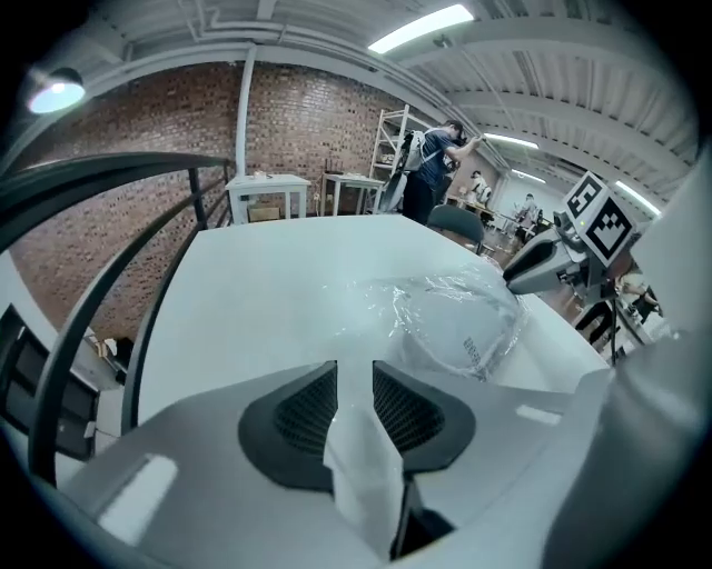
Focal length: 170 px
Input: What's the distance to pixel x=345, y=192 from the camera position?
Output: Roughly 2657 millimetres
Input: Find the depth of pixel x=319, y=345.
Output: Roughly 137 millimetres
Input: Find the real distance, not the image one, between pixel x=284, y=153 and pixel x=486, y=280.
Output: Roughly 2683 millimetres
Input: Does the gap between the lens and pixel x=284, y=153 exceed 900 millimetres?
Output: Yep
Input: What depth would a depth sensor at the camera report for pixel x=233, y=276?
Output: Roughly 189 millimetres
Input: Of the two, pixel x=267, y=160 and pixel x=486, y=280, which one is farther back?
Output: Pixel x=267, y=160
Input: Depth estimate for pixel x=312, y=275, please.
Output: Roughly 216 millimetres
